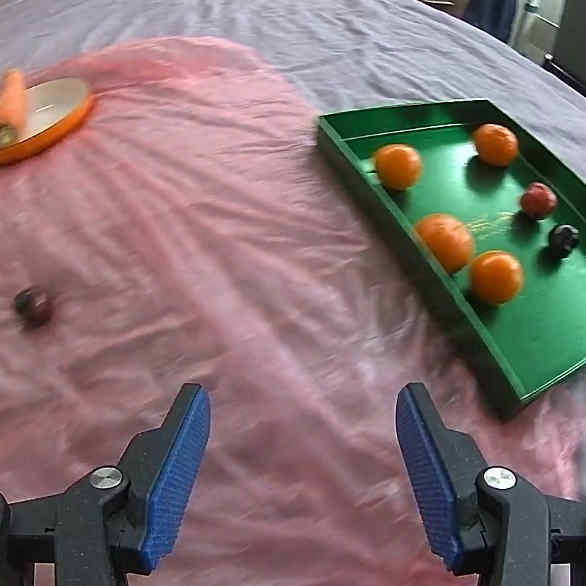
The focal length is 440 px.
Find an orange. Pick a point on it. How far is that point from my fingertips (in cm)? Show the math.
Where the fingertips would meet: pixel (298, 393), depth ≈ 13.1 cm
Orange: pixel (448, 239), depth ≈ 28.1 cm
Forward = object depth - fingertip depth = 28.1 - 13.1 = 15.0 cm
Right of the fingertips ≈ 10.1 cm
Down from the fingertips ≈ -6.2 cm
Straight-line distance = √(forward² + right² + down²) = √(15.0² + 10.1² + (-6.2)²) = 19.1 cm
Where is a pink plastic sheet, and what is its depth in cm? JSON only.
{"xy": [192, 236], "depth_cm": 30.2}
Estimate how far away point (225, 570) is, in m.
0.177
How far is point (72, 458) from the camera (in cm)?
20.7
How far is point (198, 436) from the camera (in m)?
0.108
